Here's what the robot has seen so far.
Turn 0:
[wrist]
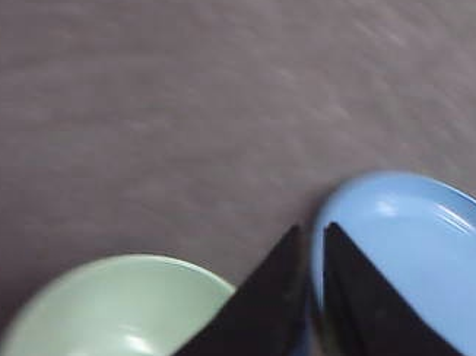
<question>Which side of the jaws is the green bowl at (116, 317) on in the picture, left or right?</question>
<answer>Left.</answer>
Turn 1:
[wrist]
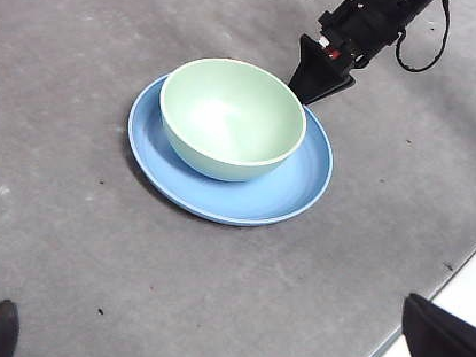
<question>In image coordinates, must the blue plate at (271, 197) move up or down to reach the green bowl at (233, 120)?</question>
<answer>Up.</answer>
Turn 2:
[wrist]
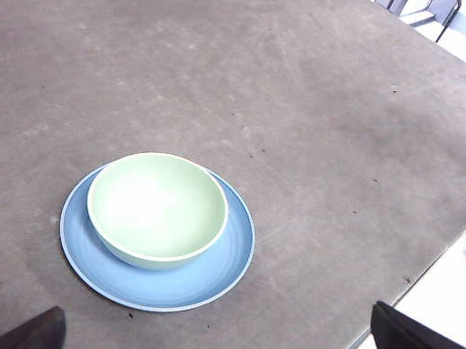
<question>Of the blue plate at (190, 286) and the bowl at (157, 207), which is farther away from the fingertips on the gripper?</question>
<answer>The bowl.</answer>
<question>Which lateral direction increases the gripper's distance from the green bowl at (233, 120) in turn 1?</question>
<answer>Left.</answer>
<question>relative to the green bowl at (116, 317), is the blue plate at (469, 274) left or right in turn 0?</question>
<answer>Right.</answer>
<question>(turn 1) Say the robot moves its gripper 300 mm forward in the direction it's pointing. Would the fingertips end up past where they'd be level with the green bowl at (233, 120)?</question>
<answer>No.</answer>
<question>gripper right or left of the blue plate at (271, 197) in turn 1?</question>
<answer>Left.</answer>
